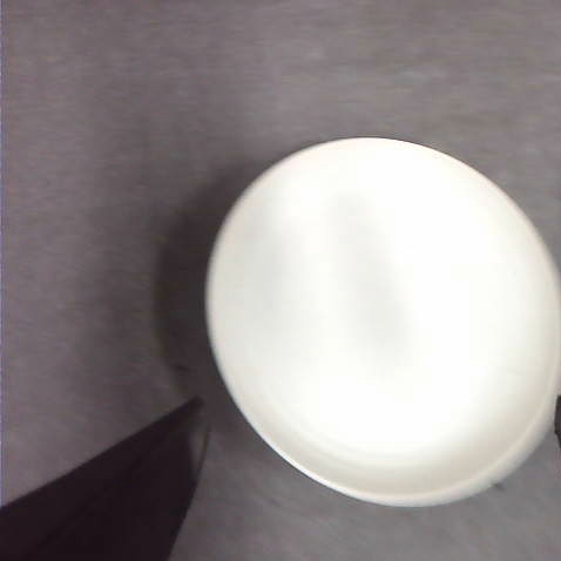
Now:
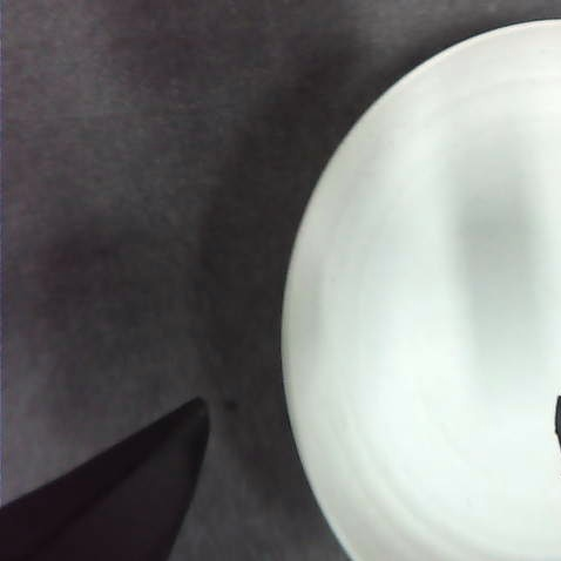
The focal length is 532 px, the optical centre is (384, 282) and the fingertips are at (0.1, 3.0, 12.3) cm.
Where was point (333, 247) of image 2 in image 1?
[241, 264]
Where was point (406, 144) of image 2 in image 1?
[291, 199]
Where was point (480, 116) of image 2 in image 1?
[338, 184]
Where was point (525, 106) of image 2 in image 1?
[365, 180]
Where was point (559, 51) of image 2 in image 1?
[380, 153]
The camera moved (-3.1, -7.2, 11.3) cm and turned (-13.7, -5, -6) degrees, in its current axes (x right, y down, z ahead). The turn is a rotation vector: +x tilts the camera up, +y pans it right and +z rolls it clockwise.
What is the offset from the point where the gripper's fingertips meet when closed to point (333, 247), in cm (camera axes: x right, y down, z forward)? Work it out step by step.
In image 1: (241, 264)
Lens distortion: small
With the camera's turn undone = (241, 264) rotated by (13.7, 5, 6) degrees = (295, 122)
Parallax in y = 122 - 247 = -125 px
Pixels from centre = 122 - 282 = -160 px
Depth = (focal length * move down - pixels from centre * move ahead) / parallax = (532 * (-7.2) - (-160) * 11.3) / (-125) = (-3830.4 - (-1808)) / (-125) = -2022.4 / (-125) = 16.2 cm
Right of the camera = (x - centre x) * depth / focal length = (333 - 384) * 16.2 / 532 = -1.6 cm
Down from the camera = (y - centre y) * depth / focal length = (247 - 282) * 16.2 / 532 = -1.1 cm
From the fingertips = (right, down, depth) - fingertips = (-1.6, -1.1, 16.2) - (0.1, 3.0, 12.3) = (-1.7, -4.1, 3.9) cm
If I closed now, would that point be between the fingertips? no
